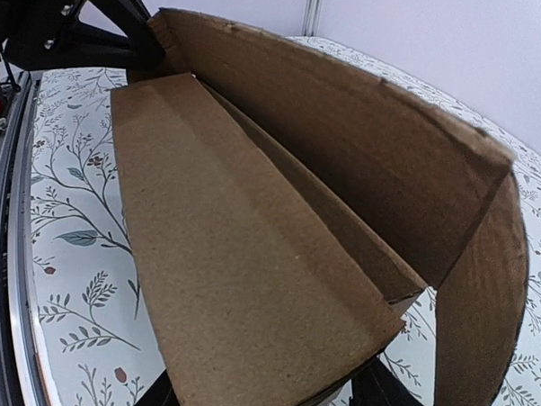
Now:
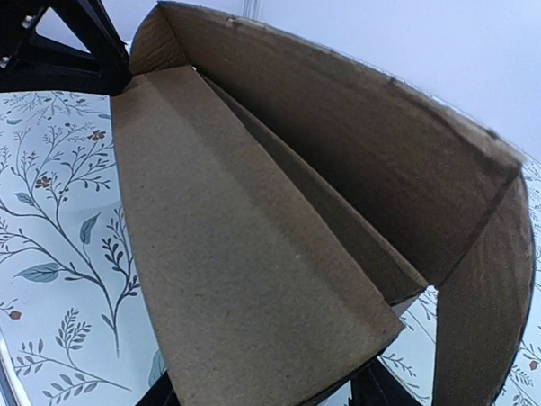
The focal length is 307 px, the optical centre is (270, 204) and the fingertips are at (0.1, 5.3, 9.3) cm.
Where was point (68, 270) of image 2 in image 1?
[106, 238]
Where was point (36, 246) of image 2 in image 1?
[80, 214]
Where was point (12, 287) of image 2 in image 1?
[51, 247]
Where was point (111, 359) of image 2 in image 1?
[128, 320]
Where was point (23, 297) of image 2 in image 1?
[60, 256]
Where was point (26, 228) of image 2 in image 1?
[73, 198]
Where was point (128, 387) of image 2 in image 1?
[138, 346]
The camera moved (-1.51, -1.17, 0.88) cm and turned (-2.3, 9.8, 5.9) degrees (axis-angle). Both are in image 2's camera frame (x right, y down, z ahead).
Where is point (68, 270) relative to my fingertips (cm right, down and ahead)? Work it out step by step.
Match in image 1: (106, 238)
Lens distortion: too large to triangulate
Depth ≈ 15.8 cm
Right of the camera ≈ -12.5 cm
Down from the camera ≈ 4.1 cm
Offset = (right, down, depth) - fingertips = (-12.5, 4.1, 15.8) - (0.1, 5.3, 9.3) = (-12.6, -1.2, 6.5) cm
Would closing now pinch that exact spot? no
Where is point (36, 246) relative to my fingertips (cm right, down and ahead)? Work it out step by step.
Match in image 1: (80, 214)
Lens distortion: too large to triangulate
Depth ≈ 16.4 cm
Right of the camera ≈ -15.8 cm
Down from the camera ≈ 2.8 cm
Offset = (right, down, depth) - fingertips = (-15.8, 2.8, 16.4) - (0.1, 5.3, 9.3) = (-15.9, -2.5, 7.1) cm
Would closing now pinch that exact spot? no
